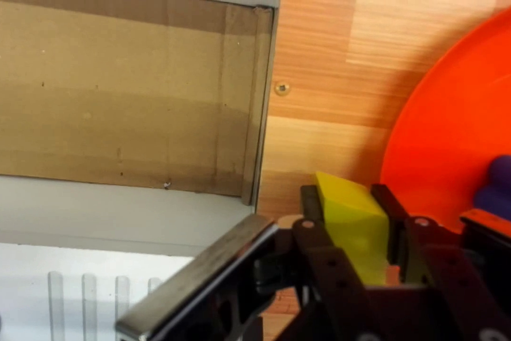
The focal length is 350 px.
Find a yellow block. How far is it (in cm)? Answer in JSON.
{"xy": [356, 228], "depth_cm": 14.7}
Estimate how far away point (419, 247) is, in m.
0.11
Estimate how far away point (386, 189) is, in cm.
16.0
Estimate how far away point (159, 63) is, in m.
0.25
